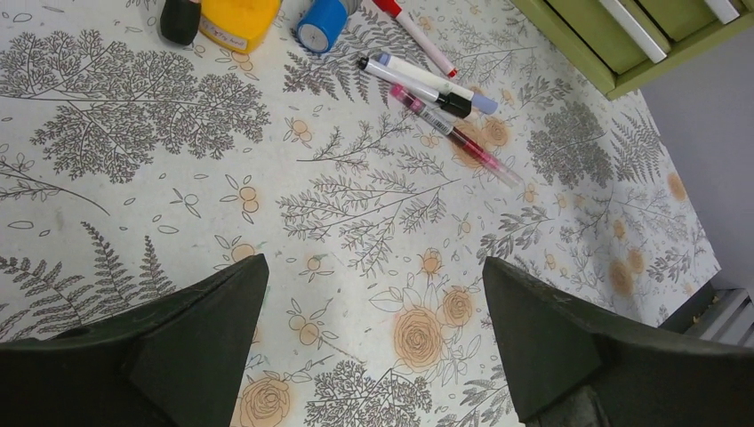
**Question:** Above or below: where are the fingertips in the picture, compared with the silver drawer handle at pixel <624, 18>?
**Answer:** Below.

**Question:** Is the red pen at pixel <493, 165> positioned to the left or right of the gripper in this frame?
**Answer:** Right.

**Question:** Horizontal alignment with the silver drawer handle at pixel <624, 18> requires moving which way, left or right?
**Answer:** Right.

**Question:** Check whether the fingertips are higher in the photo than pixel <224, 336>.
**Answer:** Yes.

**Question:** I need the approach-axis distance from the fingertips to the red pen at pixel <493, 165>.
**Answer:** 17.2 cm.

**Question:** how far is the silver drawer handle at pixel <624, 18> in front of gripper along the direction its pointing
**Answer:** 34.3 cm.

